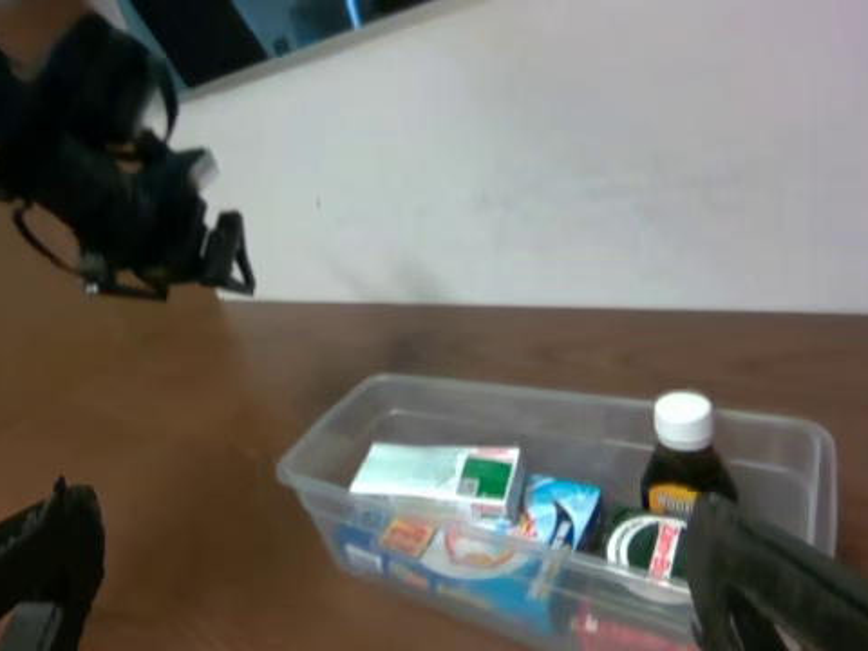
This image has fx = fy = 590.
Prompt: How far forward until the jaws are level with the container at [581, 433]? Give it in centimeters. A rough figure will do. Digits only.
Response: 26

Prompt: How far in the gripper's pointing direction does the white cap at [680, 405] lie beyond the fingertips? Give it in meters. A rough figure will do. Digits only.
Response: 0.21

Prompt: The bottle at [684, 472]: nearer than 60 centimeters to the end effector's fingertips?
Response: yes

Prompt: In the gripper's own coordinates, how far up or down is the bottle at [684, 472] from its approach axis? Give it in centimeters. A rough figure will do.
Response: down: 14

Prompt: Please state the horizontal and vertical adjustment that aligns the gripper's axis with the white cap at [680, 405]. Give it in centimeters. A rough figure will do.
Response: right: 16 and down: 11

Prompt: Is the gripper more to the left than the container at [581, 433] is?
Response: yes

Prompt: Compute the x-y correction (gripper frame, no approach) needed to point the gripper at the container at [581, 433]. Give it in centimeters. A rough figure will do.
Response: right: 13 and down: 16

